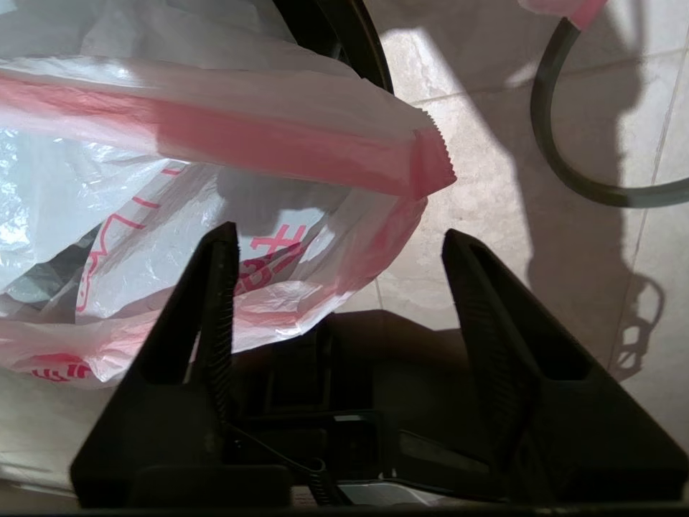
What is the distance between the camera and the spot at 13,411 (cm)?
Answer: 86.5 centimetres
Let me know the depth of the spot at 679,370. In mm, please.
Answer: 691 millimetres
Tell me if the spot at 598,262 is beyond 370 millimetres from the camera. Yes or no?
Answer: yes
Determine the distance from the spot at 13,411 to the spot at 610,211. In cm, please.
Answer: 107.8 centimetres
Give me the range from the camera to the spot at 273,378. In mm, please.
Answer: 561 millimetres
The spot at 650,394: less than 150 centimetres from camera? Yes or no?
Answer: yes
